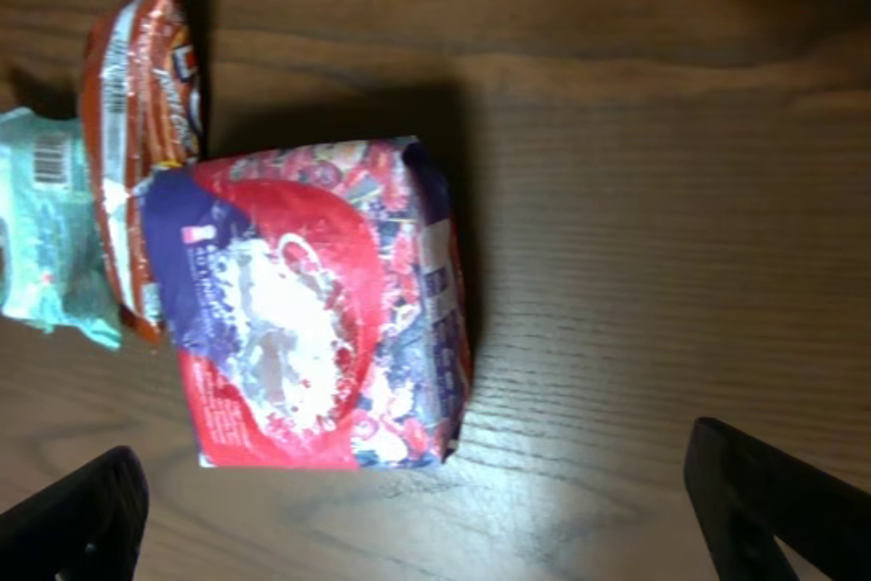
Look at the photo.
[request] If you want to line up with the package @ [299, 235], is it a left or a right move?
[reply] left
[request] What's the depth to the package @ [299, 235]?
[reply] about 19.3 centimeters
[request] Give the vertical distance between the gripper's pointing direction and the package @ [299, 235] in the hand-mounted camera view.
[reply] 0.6 centimeters up
